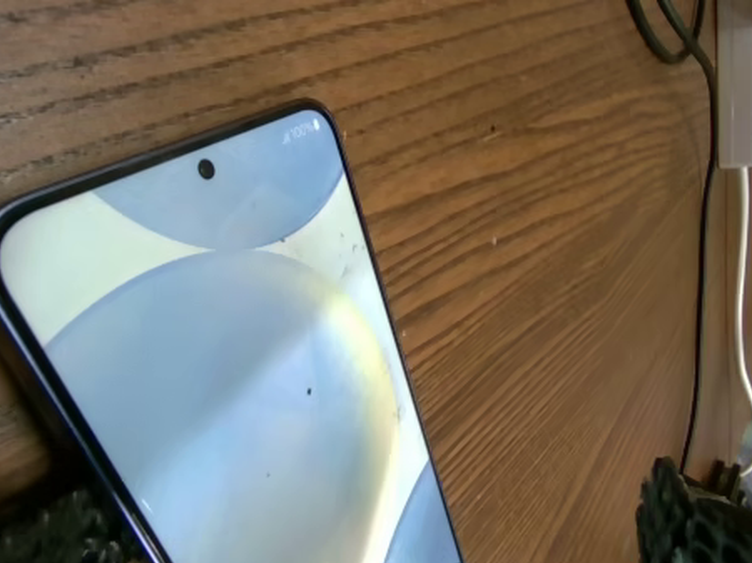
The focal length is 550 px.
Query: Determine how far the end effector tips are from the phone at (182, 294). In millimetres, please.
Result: The gap is 51 mm.
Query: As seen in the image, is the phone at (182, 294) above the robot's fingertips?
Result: Yes.
